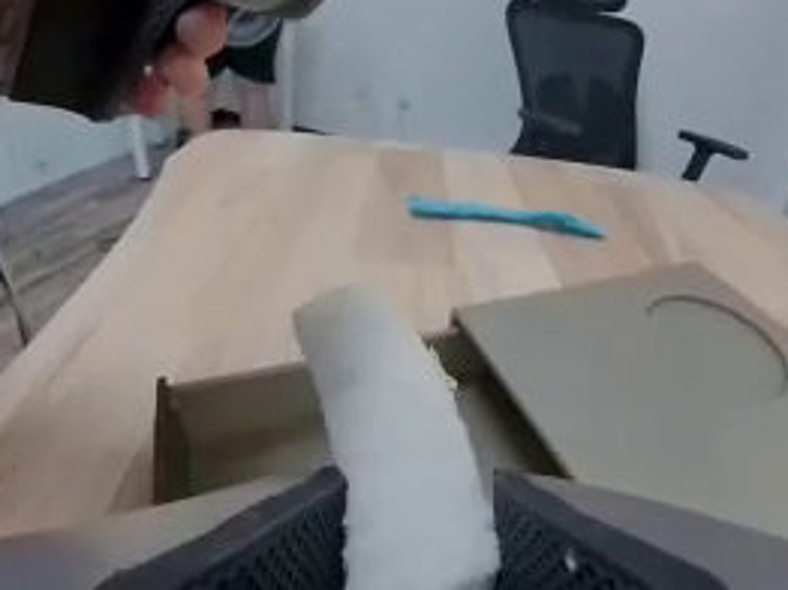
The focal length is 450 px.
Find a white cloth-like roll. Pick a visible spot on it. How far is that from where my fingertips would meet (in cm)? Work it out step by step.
Where the fingertips would meet: pixel (387, 466), depth ≈ 10.7 cm
White cloth-like roll: pixel (383, 425), depth ≈ 10.6 cm
Ahead = object depth - fingertip depth = 10.6 - 10.7 = -0.1 cm
Right of the fingertips ≈ -0.1 cm
Down from the fingertips ≈ -1.1 cm
Straight-line distance = √(ahead² + right² + down²) = √((-0.1)² + (-0.1)² + (-1.1)²) = 1.1 cm
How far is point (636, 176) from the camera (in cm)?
56.1
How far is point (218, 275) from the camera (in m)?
0.288
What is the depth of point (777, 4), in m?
1.313
